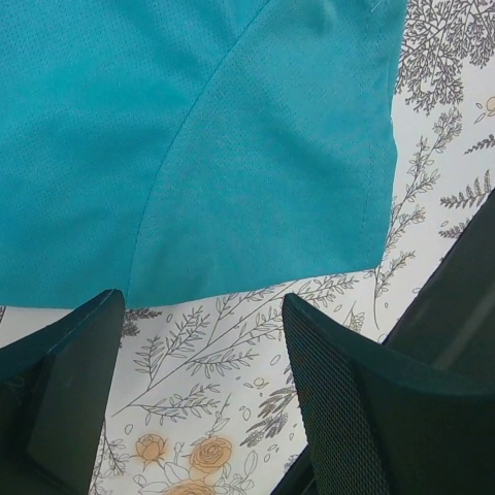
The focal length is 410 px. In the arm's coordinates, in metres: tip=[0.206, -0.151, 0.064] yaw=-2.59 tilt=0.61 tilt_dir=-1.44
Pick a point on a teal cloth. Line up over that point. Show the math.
Teal cloth: at (166, 152)
Going straight down, the gripper lands at: (174, 258)
Gap right in the image ≈ -0.002 m
Gap up in the image ≈ 0.050 m
Image right, in the arm's axes = (cos(yaw), sin(yaw)) = (cos(-2.59), sin(-2.59)) = (-0.852, -0.524)
Image up, in the arm's axes = (-sin(yaw), cos(yaw)) = (0.524, -0.852)
Move = gap right · image right + gap up · image up = -0.002 · (-0.852, -0.524) + 0.050 · (0.524, -0.852) = (0.028, -0.042) m
Target = tip + move = (0.206, -0.151) + (0.028, -0.042) = (0.234, -0.193) m
Length of the move = √(0.028² + (-0.042)²) = 0.050 m
Lined up before moving (within 0.02 m)? 0.050 ≥ 0.02, so no
